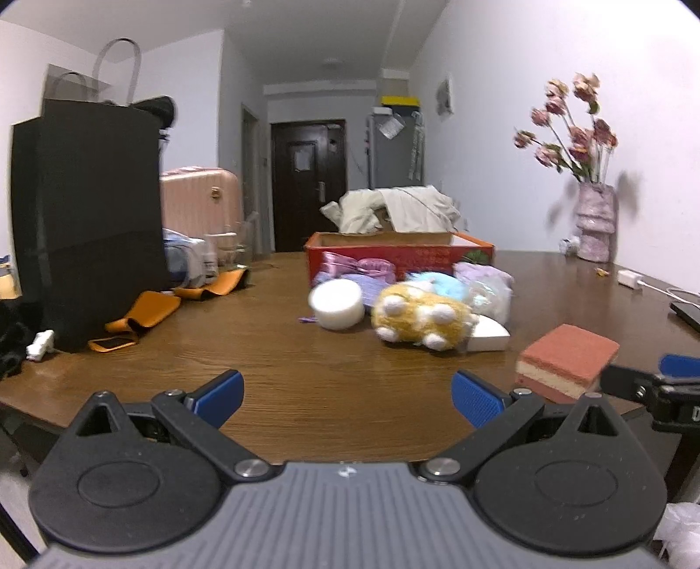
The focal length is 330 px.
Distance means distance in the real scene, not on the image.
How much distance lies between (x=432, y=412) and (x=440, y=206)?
1276mm

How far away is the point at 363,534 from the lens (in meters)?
0.041

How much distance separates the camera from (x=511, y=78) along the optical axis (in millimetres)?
1219

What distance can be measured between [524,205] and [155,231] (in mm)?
1473

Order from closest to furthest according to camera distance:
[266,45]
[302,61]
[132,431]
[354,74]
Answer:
[132,431]
[266,45]
[302,61]
[354,74]

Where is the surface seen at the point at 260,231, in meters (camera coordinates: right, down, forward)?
(-1.245, -0.855, 4.461)

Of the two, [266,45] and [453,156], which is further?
[266,45]

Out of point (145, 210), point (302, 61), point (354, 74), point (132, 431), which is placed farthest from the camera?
point (354, 74)

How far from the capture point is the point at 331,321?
0.371m

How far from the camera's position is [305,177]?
4769 mm

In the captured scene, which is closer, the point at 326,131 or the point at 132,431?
the point at 132,431

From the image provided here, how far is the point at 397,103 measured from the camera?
119.76 inches

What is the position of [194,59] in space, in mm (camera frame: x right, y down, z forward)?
(-1496, -2243, 2296)

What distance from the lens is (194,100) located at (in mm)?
2431

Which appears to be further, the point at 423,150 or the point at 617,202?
the point at 423,150

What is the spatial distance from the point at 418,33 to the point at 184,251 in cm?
311.1

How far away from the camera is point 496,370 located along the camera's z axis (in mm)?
275

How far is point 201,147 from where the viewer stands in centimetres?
257.7

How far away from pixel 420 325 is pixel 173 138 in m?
3.171

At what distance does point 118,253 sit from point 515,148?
64.41 inches

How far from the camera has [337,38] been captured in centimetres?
272.3

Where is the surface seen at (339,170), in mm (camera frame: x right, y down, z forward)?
(-143, -1854, 4752)

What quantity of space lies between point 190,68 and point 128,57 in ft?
2.920
